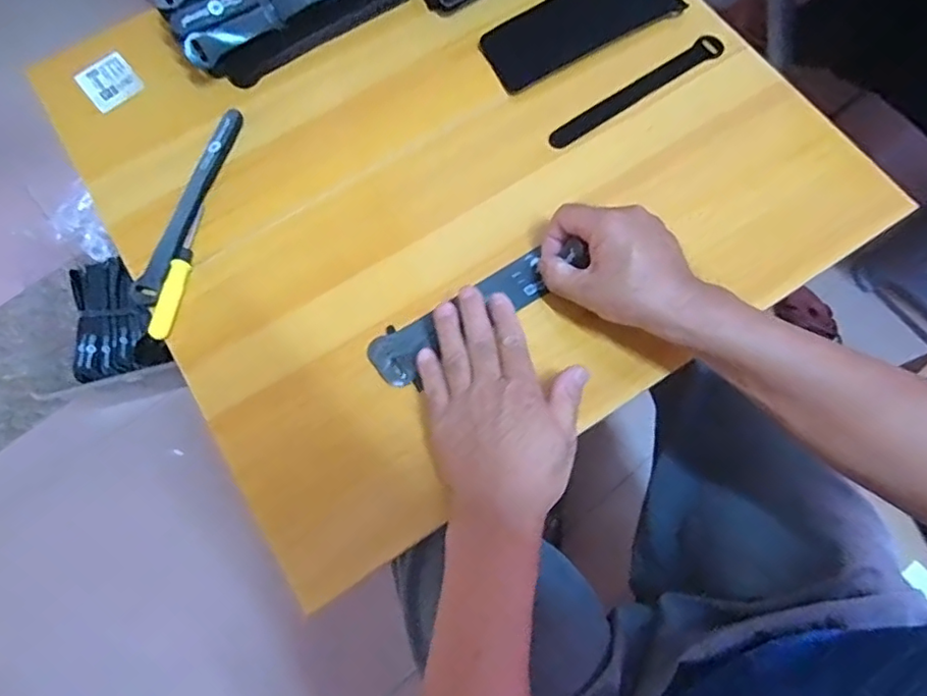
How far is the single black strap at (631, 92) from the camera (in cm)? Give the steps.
Opposite edges: (548, 142), (720, 41)
Real size: about 18.8 cm
Size in pixels = sqrt((720 - 548)^2 + (142 - 41)^2) = 199 px
Focal length: about 580 px
Depth = focal length * real size / size in pixels = 580 * 18.8 / 199 = 54.8 cm
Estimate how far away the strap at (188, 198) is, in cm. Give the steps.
Opposite edges: (238, 111), (142, 298)
Real size: about 18.6 cm
Size in pixels = sqrt((238 - 142)^2 + (298 - 111)^2) = 210 px
Depth = focal length * real size / size in pixels = 580 * 18.6 / 210 = 51.4 cm
